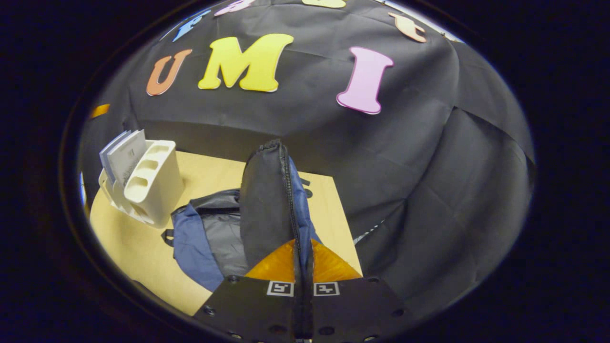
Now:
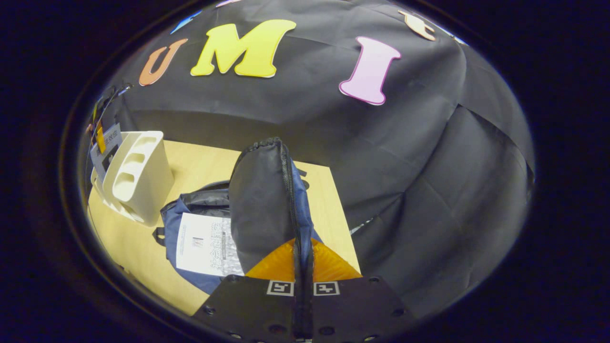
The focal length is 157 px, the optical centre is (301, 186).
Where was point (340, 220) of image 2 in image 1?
[342, 226]
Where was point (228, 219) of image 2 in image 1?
[234, 222]
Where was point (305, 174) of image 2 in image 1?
[308, 183]
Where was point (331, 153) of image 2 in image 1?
[333, 163]
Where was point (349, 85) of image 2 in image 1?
[346, 96]
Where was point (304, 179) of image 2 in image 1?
[308, 188]
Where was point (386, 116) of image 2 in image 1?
[384, 124]
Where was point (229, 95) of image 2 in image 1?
[236, 109]
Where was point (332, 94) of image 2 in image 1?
[331, 106]
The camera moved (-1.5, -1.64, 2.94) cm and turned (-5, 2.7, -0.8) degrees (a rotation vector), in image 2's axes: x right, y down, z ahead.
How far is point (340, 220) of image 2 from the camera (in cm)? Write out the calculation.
Match in image 1: (342, 226)
Lens distortion: too large to triangulate
Estimated depth ≈ 50.7 cm
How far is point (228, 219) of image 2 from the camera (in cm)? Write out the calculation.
Match in image 1: (234, 222)
Lens distortion: too large to triangulate
Estimated depth ≈ 35.0 cm
